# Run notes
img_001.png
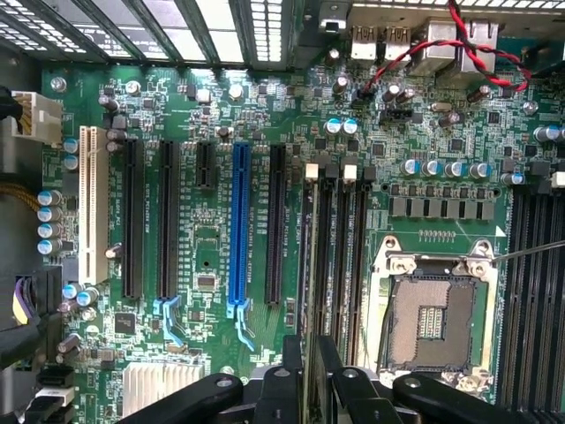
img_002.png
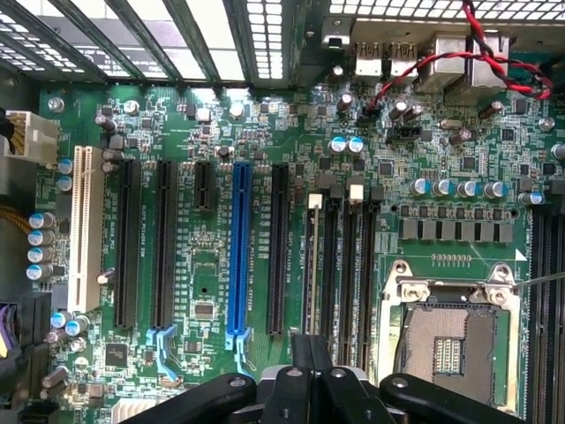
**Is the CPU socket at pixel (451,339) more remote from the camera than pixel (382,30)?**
Yes

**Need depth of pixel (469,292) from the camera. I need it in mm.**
190 millimeters

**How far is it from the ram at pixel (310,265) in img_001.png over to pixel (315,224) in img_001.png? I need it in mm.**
25 millimeters

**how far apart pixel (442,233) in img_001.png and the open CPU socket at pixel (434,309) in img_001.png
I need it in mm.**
45 millimeters

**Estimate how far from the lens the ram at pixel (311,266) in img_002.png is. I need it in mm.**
189 millimeters

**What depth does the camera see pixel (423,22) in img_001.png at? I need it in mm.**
173 millimeters

